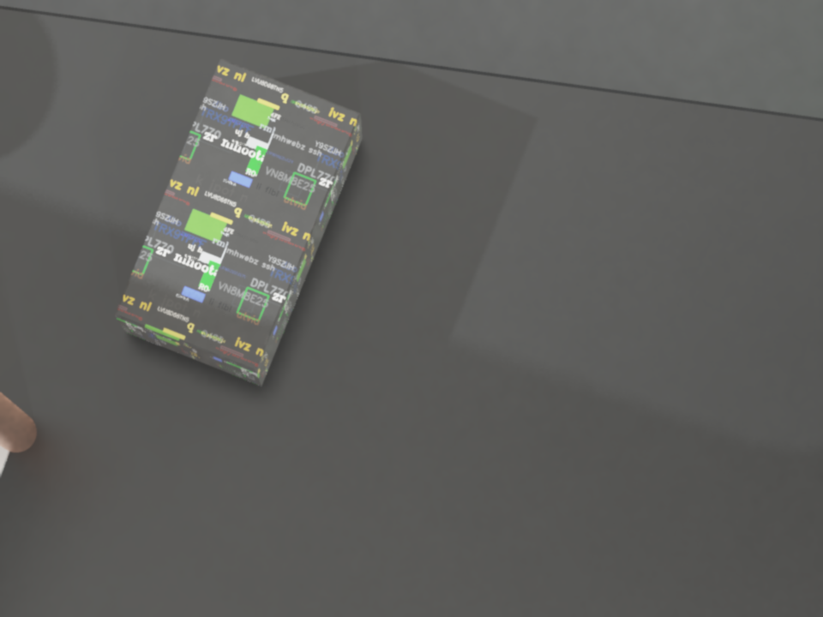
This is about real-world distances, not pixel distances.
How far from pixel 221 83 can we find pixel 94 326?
14.0cm

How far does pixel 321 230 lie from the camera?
5.279ft

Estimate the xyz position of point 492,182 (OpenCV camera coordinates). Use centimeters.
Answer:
(3.9, -6.1, 163.2)

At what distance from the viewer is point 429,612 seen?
1.607m

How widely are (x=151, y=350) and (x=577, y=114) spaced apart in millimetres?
234

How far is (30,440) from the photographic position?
1603mm

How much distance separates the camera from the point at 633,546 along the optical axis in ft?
5.285

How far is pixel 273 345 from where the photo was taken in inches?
62.67

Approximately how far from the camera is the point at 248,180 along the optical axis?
61.50 inches

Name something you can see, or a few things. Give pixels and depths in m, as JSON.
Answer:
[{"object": "box", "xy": [240, 222], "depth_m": 1.560}]

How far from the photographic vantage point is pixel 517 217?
1630mm

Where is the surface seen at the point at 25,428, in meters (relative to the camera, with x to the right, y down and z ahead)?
(-0.178, 0.055, 1.569)

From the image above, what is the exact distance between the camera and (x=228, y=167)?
156.3 centimetres

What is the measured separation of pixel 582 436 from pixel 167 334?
20.9 centimetres

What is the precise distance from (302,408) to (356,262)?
0.074 metres
